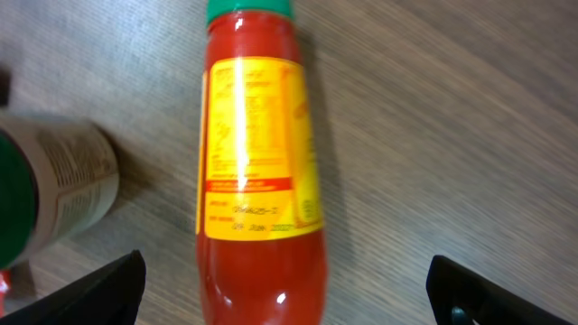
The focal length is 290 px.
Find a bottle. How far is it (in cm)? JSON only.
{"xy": [262, 262], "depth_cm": 11.2}
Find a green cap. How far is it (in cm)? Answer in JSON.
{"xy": [16, 183], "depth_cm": 10.0}
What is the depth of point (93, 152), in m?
0.142
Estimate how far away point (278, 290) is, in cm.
11.3
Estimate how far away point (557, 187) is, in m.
0.175
